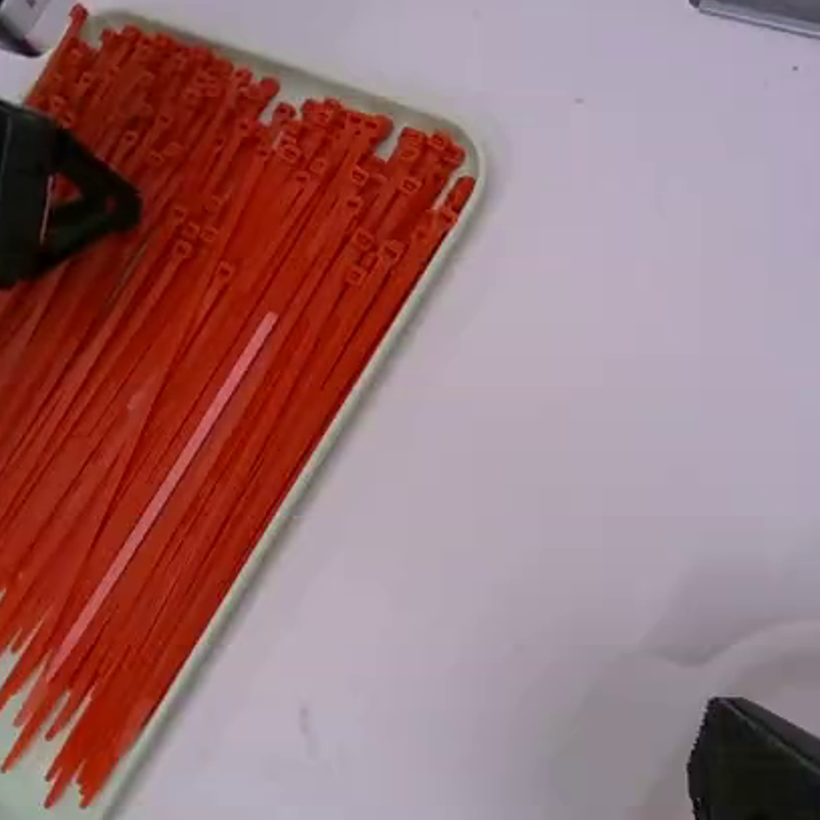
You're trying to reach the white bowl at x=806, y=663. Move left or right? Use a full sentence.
Aligning the TCP with the white bowl at x=806, y=663 requires a shift to the right.
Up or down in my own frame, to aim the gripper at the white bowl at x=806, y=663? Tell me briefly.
Go down.
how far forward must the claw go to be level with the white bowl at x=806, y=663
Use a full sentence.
Projected onto the approach axis, the distance from the fingertips to the white bowl at x=806, y=663 comes to 11.8 cm.
